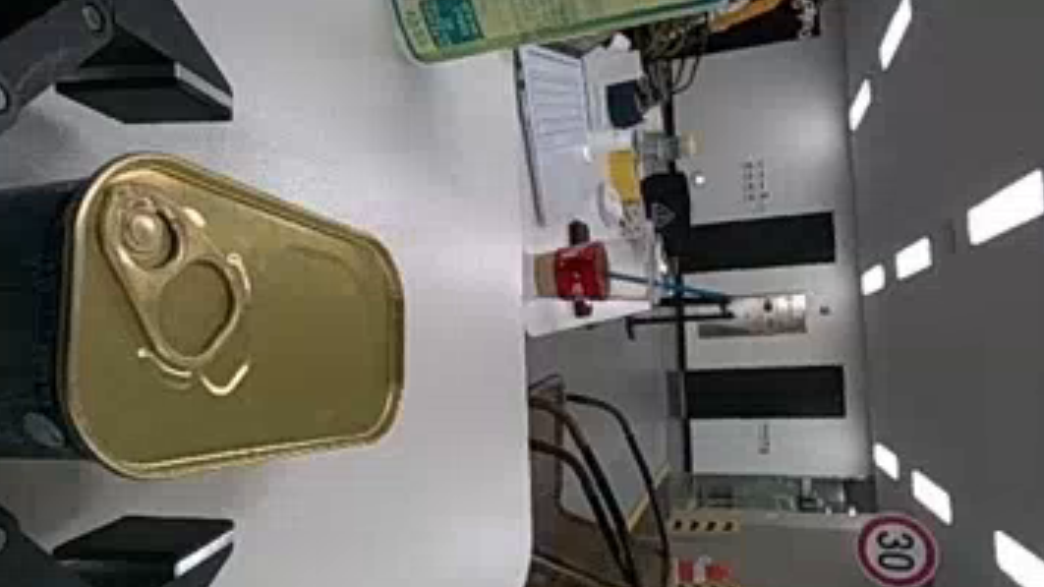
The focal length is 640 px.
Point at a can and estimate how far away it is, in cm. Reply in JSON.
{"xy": [311, 320], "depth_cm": 15.0}
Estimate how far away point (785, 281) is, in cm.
828.3
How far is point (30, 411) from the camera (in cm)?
9.9
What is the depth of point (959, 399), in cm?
510.4
